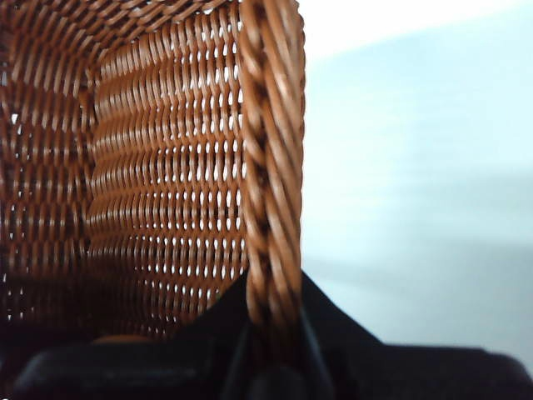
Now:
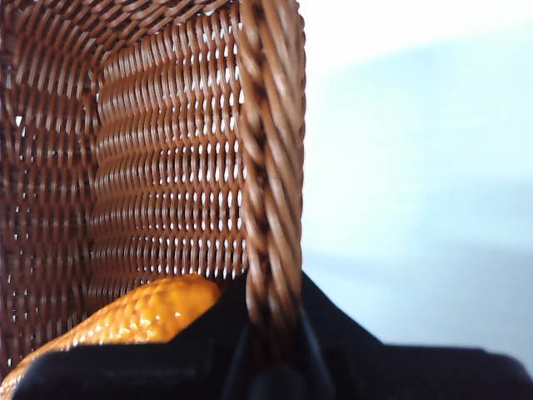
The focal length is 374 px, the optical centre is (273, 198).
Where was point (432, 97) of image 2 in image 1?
[408, 86]
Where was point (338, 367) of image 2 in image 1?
on the gripper
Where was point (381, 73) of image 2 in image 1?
[358, 64]
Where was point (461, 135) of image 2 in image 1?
[437, 123]
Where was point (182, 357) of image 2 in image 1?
on the gripper
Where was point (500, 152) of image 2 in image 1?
[475, 139]
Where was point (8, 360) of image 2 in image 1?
out of view
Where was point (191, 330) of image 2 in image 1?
on the gripper
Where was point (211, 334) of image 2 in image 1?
on the gripper
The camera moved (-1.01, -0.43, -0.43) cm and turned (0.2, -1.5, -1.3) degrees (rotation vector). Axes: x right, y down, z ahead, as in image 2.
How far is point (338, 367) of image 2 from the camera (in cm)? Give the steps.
Match in image 1: it moves with the camera, so can't triangulate
Depth by eye ≈ 6.0 cm
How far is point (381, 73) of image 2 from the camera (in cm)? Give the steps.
Match in image 1: (358, 64)
Lens distortion: small
Corrected for the turn = (358, 64) rotated by (-0.2, 1.5, 1.3) degrees = (371, 67)
Shift in x = 371 - 381 = -10 px
Pixels from centre = 371 - 273 = 98 px
Depth = (focal length * move right - pixels from centre * move ahead) / shift = (374 * (-1.01) - 98 * (-0.43)) / (-10) = (-377.74 - (-42.14)) / (-10) = -335.6 / (-10) = 33.6 cm
